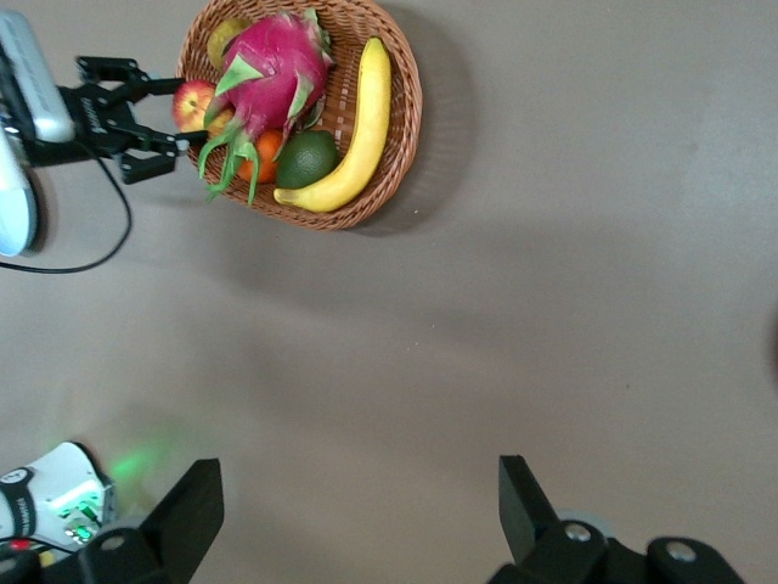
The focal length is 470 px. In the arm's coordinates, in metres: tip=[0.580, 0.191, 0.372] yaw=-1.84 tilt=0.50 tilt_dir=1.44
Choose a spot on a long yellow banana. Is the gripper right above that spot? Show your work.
Long yellow banana: pixel (347, 181)
Where the gripper would land: (549, 293)
Gap right in the image: about -0.202 m
Gap up in the image: about 0.116 m
Image right, in the arm's axes = (cos(yaw), sin(yaw)) = (cos(-1.84), sin(-1.84)) = (-0.266, -0.964)
Image up, in the arm's axes = (-sin(yaw), cos(yaw)) = (0.964, -0.266)
Move = gap right * image right + gap up * image up = -0.202 * (-0.266, -0.964) + 0.116 * (0.964, -0.266) = (0.166, 0.164) m
Goal = tip + move = (0.580, 0.191) + (0.166, 0.164) = (0.746, 0.355) m
Distance to move = sqrt(0.166^2 + 0.164^2) = 0.233 m
Lined up (within 0.02 m)? 0.233 >= 0.02, so no
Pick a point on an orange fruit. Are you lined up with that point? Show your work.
Orange fruit: pixel (269, 142)
Where the gripper would land: (549, 293)
Gap right in the image: about -0.296 m
Gap up in the image: about 0.161 m
Image right, in the arm's axes = (cos(yaw), sin(yaw)) = (cos(-1.84), sin(-1.84)) = (-0.266, -0.964)
Image up, in the arm's axes = (-sin(yaw), cos(yaw)) = (0.964, -0.266)
Move = gap right * image right + gap up * image up = -0.296 * (-0.266, -0.964) + 0.161 * (0.964, -0.266) = (0.234, 0.243) m
Goal = tip + move = (0.580, 0.191) + (0.234, 0.243) = (0.814, 0.434) m
Distance to move = sqrt(0.234^2 + 0.243^2) = 0.337 m
Lined up (within 0.02 m)? 0.337 >= 0.02, so no
